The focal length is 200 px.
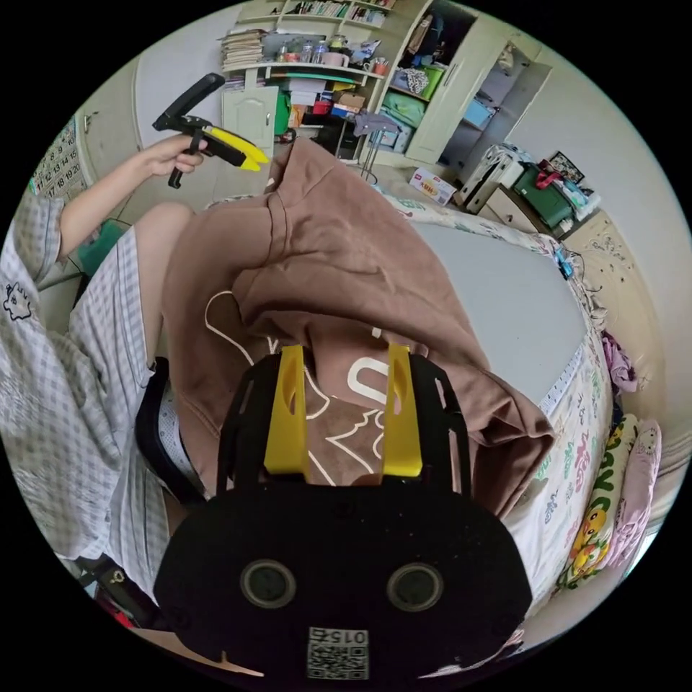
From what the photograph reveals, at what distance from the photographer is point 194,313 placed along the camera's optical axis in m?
0.173

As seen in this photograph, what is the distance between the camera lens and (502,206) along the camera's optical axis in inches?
46.11

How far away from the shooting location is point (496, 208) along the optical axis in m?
1.226

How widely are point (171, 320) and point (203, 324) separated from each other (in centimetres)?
4.4

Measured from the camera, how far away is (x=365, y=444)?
0.174 metres

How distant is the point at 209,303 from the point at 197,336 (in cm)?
3.6

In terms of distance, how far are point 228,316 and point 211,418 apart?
0.097 meters

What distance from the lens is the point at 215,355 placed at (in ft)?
0.550

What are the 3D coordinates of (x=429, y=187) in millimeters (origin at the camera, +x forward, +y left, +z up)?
(1511, -836, 1594)

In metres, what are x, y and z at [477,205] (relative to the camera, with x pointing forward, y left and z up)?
(1.419, -1.283, 1.391)

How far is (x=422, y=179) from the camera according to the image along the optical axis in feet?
4.913

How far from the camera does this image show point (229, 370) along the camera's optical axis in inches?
6.55

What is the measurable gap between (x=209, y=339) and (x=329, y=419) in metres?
0.136

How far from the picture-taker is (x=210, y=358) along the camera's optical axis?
0.546 feet

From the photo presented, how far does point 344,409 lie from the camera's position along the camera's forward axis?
0.178 meters

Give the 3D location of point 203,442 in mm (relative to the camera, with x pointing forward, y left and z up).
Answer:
(144, 125, -82)
